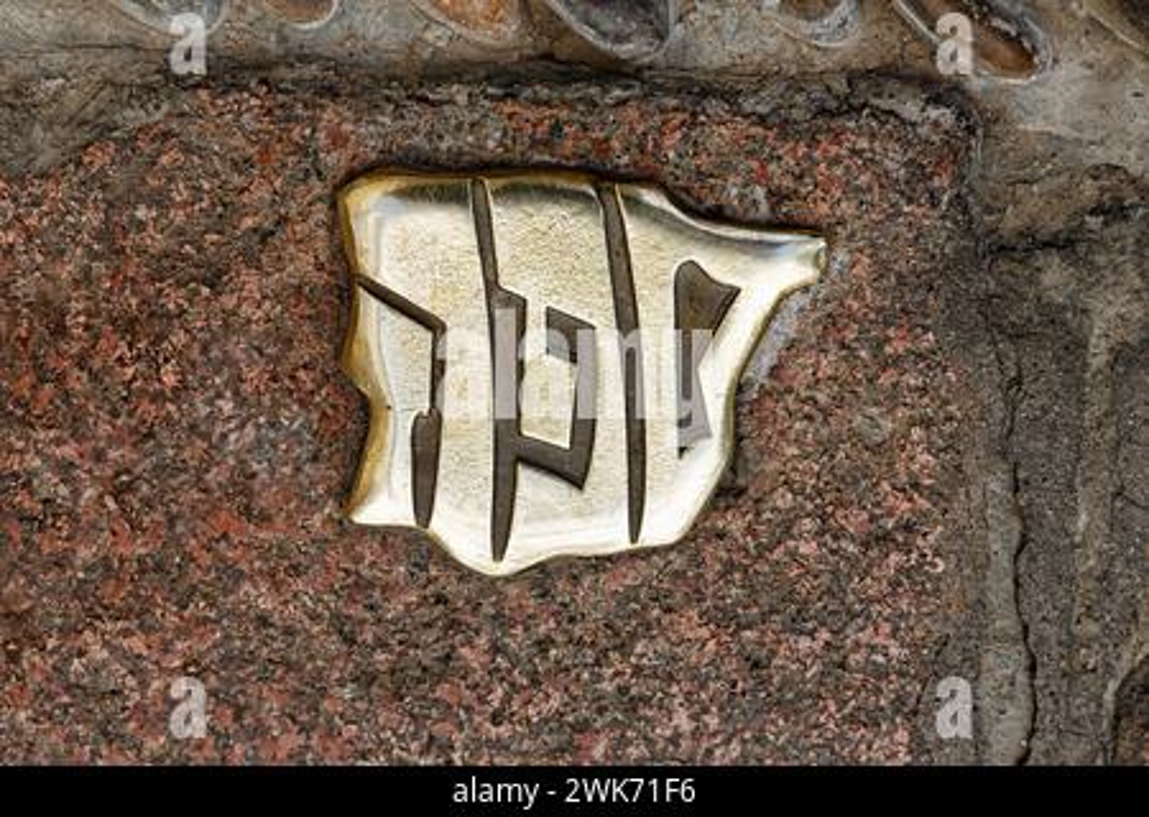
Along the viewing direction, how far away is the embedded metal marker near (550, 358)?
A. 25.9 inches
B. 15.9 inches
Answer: A
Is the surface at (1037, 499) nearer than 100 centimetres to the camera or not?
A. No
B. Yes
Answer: B
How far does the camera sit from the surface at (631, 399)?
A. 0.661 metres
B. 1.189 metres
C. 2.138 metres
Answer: A
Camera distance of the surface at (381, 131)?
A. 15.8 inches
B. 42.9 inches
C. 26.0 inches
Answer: C
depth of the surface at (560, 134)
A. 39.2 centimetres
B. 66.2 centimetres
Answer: B
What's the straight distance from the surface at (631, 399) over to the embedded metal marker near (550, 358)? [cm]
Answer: 2.1 centimetres
